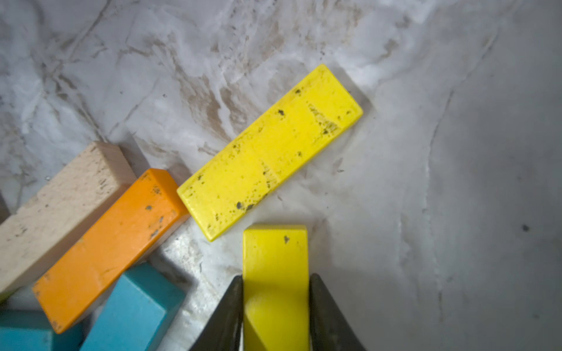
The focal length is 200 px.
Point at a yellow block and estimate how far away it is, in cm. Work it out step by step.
Location: (317, 110)
Opposite edges: (191, 215), (344, 88)
Size in pixels = sqrt((344 - 191)^2 + (215 - 88)^2) = 199 px
Physical size: about 8.7 cm
Depth = focal length * physical size / size in pixels = 200 * 8.7 / 199 = 8.7 cm
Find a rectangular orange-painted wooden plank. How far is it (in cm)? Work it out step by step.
Location: (147, 213)
Opposite edges: (89, 229), (127, 268)
Size in pixels = sqrt((127 - 89)^2 + (268 - 229)^2) = 54 px
Physical size: about 2.7 cm
Depth = focal length * physical size / size in pixels = 200 * 2.7 / 54 = 10.0 cm
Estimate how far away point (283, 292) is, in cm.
8.3
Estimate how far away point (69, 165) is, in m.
0.103
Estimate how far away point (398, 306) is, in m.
0.091
